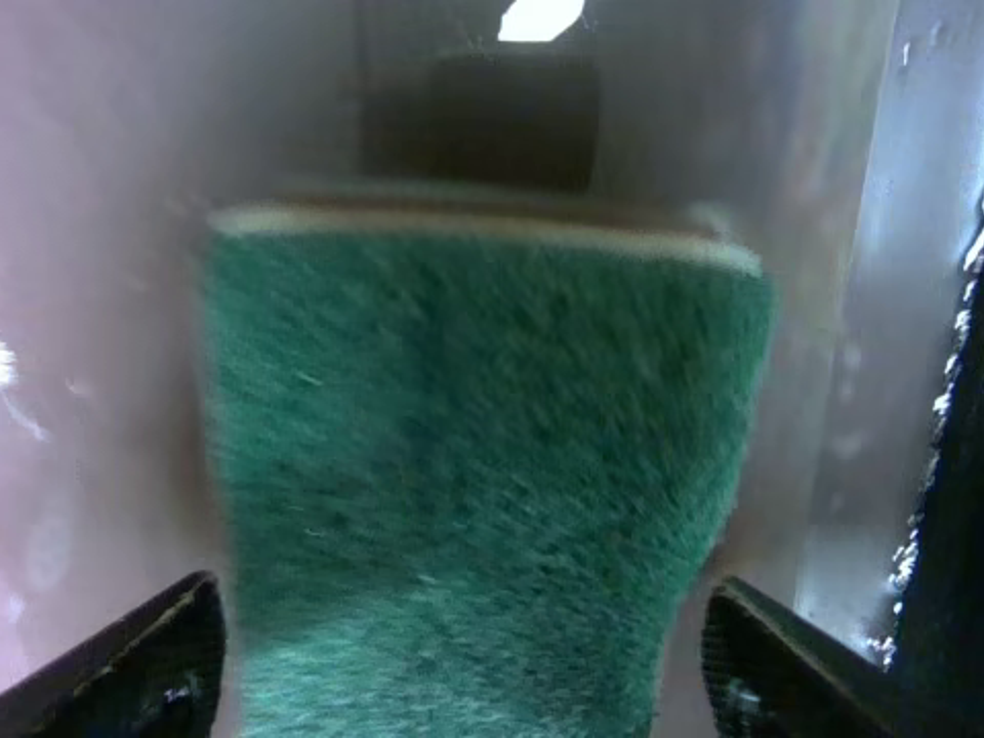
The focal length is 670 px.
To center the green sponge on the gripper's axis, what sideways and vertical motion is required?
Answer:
Right: 0.002 metres, up: 0.041 metres.
